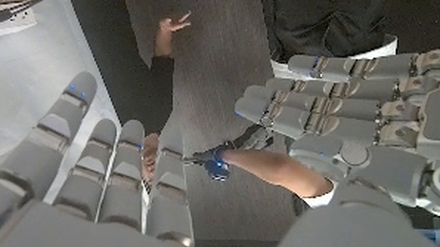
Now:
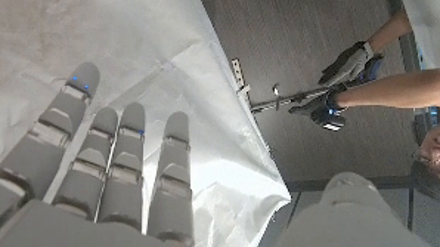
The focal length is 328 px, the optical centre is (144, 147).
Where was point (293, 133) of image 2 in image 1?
[195, 193]
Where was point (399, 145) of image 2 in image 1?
[279, 213]
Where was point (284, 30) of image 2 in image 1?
[190, 96]
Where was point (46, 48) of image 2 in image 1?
out of view
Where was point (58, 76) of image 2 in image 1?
out of view
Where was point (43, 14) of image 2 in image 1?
out of view
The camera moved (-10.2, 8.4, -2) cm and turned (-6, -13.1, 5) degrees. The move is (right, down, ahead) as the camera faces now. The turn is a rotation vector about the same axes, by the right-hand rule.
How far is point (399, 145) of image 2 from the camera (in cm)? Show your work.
Match in image 1: (279, 213)
Lens distortion: small, but non-square pixels can throw off triangulation
Depth ~ 176.1 cm
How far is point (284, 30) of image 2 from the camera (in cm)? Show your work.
Match in image 1: (190, 96)
Lens distortion: small, but non-square pixels can throw off triangulation
Depth ~ 180.3 cm
